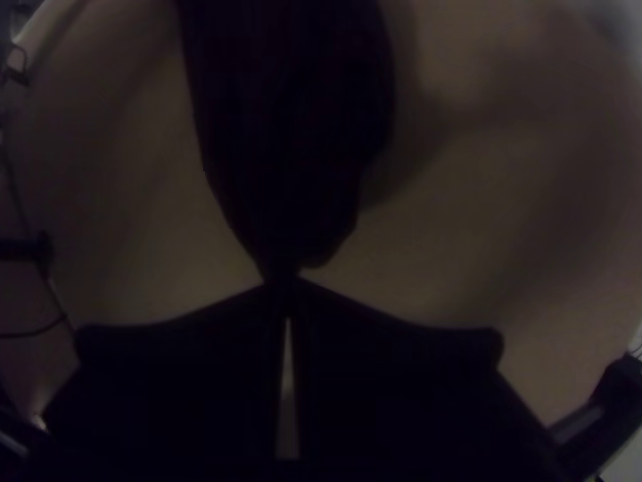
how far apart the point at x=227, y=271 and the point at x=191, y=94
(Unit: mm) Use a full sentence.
Measured in 3D, the distance from the point at x=227, y=271 to the point at x=191, y=94 is 181 millimeters.
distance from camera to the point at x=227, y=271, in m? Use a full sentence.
The point at x=227, y=271 is at a depth of 0.253 meters.
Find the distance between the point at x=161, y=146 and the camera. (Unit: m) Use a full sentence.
The distance between the lens and the point at x=161, y=146 is 0.265 meters.
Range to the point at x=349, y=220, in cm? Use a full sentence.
Relative to the camera, the point at x=349, y=220 sits at a depth of 24.2 centimeters.
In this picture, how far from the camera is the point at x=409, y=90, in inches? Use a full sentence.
The point at x=409, y=90 has a depth from the camera of 9.4 inches.
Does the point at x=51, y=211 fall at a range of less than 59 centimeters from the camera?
yes
